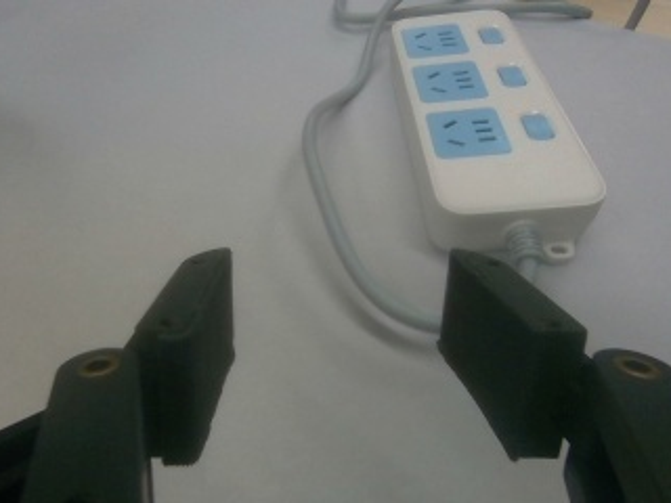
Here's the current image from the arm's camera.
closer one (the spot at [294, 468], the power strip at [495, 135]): the spot at [294, 468]
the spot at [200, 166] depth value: 26.5 centimeters
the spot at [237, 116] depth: 29.0 centimeters
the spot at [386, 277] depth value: 21.0 centimeters
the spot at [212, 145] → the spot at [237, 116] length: 3.0 centimeters
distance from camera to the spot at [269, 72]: 31.8 centimeters
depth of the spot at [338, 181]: 24.9 centimeters
